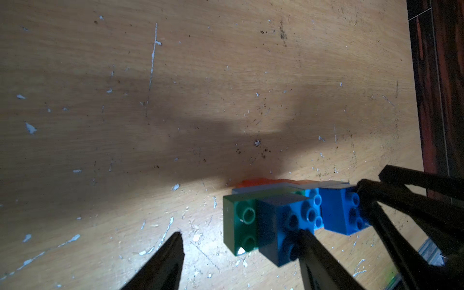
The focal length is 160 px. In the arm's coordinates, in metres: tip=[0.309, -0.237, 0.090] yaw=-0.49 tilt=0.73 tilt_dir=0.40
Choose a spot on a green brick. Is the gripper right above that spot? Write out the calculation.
Green brick: pixel (240, 227)
Where the gripper would land: (236, 238)
Error right in the image ≈ -0.002 m
Error up in the image ≈ 0.009 m
Image right, in the arm's axes = (cos(yaw), sin(yaw)) = (cos(-0.49), sin(-0.49)) = (0.882, -0.471)
Image up, in the arm's axes = (-sin(yaw), cos(yaw)) = (0.471, 0.882)
Move = error right * image right + error up * image up = -0.002 * (0.882, -0.471) + 0.009 * (0.471, 0.882) = (0.002, 0.009) m
Target = tip + move = (0.309, -0.237) + (0.002, 0.009) = (0.311, -0.228) m
Length of the move = sqrt(0.002^2 + 0.009^2) = 0.009 m
Lined up (within 0.02 m)? 0.009 < 0.02, so yes
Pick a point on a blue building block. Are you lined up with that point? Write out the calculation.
Blue building block: pixel (287, 213)
Where the gripper would land: (236, 238)
Error right in the image ≈ 0.016 m
Error up in the image ≈ 0.017 m
Image right, in the arm's axes = (cos(yaw), sin(yaw)) = (cos(-0.49), sin(-0.49)) = (0.882, -0.471)
Image up, in the arm's axes = (-sin(yaw), cos(yaw)) = (0.471, 0.882)
Move = error right * image right + error up * image up = 0.016 * (0.882, -0.471) + 0.017 * (0.471, 0.882) = (0.022, 0.007) m
Target = tip + move = (0.309, -0.237) + (0.022, 0.007) = (0.331, -0.230) m
Length of the move = sqrt(0.022^2 + 0.007^2) = 0.023 m
Lined up (within 0.02 m)? 0.023 >= 0.02, so no
